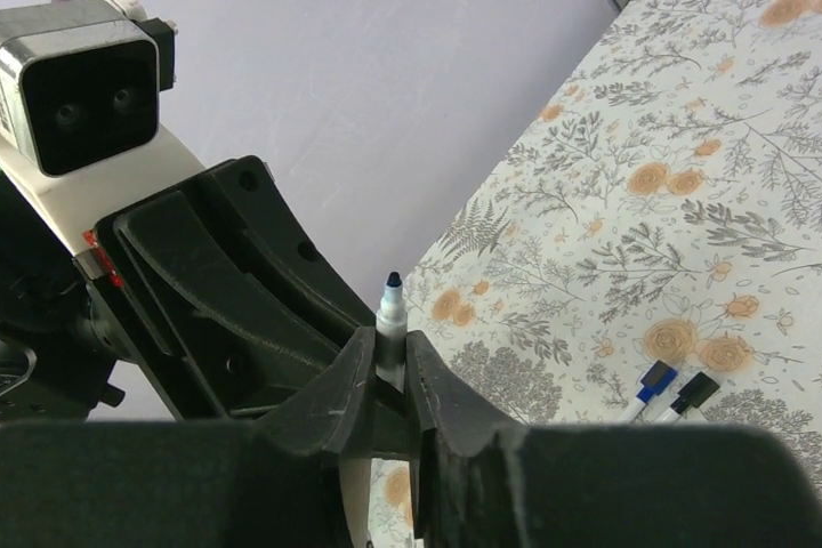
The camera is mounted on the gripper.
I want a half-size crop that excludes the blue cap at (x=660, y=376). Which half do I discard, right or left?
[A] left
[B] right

[B]

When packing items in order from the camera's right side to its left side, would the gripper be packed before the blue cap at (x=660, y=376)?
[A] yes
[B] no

[B]

